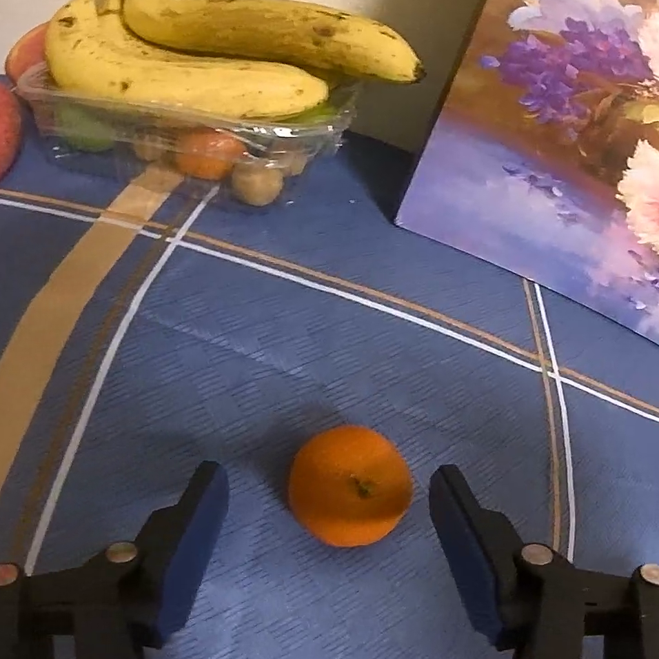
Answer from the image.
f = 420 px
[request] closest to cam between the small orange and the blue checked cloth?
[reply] small orange
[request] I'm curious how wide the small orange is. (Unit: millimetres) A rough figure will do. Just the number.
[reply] 38
